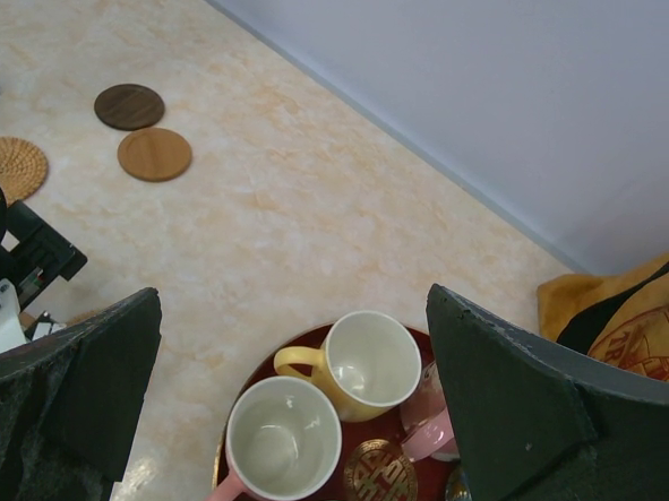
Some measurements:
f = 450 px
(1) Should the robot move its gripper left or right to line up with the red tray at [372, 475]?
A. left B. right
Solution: B
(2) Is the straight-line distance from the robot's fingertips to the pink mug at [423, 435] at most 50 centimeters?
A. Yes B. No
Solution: A
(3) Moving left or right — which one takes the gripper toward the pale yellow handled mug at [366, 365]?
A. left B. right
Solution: B
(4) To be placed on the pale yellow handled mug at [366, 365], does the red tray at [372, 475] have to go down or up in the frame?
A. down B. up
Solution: B
